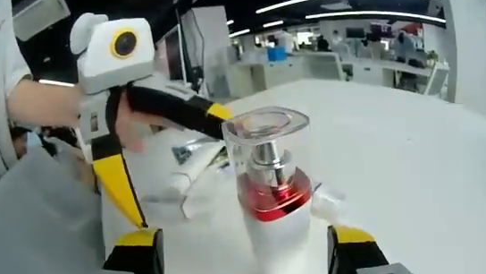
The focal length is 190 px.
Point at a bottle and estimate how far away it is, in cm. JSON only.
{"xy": [267, 139], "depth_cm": 8.0}
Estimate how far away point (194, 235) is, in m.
0.231
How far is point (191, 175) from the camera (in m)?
0.329
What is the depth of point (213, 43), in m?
3.914
